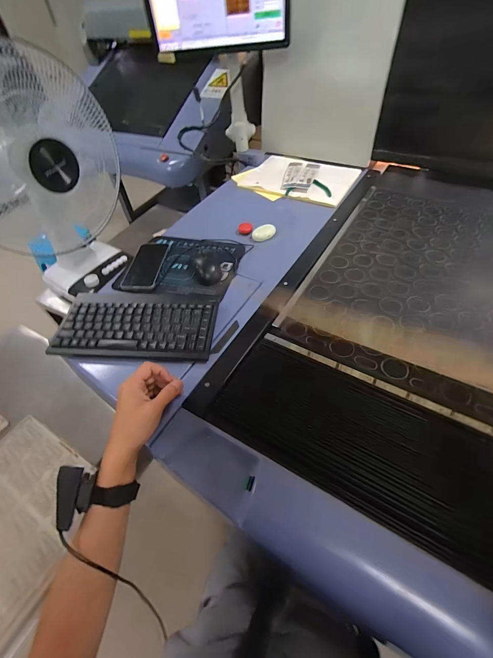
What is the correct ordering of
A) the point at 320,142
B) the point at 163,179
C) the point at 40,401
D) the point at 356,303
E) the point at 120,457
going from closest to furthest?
1. the point at 120,457
2. the point at 356,303
3. the point at 40,401
4. the point at 320,142
5. the point at 163,179

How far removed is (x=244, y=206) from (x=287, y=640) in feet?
2.970

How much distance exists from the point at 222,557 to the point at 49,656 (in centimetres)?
28.6

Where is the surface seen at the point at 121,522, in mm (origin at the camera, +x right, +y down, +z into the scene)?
(-165, 256, 407)

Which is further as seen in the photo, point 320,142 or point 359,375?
point 320,142

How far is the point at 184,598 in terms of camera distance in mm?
746

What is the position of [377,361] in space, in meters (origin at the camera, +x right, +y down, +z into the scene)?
(0.218, 0.054, 0.511)

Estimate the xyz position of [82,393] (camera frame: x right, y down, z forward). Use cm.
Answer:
(-47.1, 18.5, 88.1)

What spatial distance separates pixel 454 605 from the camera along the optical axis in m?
0.382

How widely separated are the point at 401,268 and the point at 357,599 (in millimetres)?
578

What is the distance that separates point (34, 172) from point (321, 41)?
0.840 meters

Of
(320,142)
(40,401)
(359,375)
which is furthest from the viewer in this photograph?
(320,142)

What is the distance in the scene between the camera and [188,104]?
1554mm

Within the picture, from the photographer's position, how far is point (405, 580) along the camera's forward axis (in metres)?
0.417

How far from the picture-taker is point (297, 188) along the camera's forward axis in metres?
0.882

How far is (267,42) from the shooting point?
814mm

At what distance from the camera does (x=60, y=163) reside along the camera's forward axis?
0.815 m

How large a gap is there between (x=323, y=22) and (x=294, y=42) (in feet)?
0.273

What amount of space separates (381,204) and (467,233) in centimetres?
21.4

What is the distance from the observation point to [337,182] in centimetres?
92.3

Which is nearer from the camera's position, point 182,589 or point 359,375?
point 359,375

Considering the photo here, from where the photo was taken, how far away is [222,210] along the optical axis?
86.4 cm

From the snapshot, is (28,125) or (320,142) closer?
(28,125)
